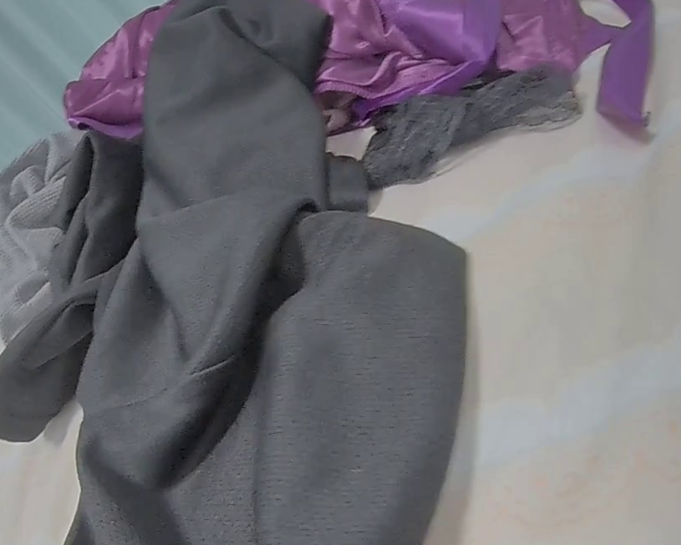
Query: Point (524,90) — depth? I need it in cm.
Result: 17.5
Query: What depth would a depth sensor at the camera report for point (521,158)? I need it in cm.
Result: 15.6
Query: Between point (524,90) and point (667,485), how far is it? I need it in cm.
Result: 15.8
Query: How far is point (667,485) from where the picture was taken? I need it in cm.
Result: 6.3
Query: What's the as-the-crow-flies distance from point (572,54) to point (453,115)? I need it in cm.
Result: 7.1
Query: Which is more close to camera, point (453,115) or point (674,263)?
Result: point (674,263)
Query: Calculate the distance from point (200,348) to point (521,158). I need it in cm.
Result: 13.0
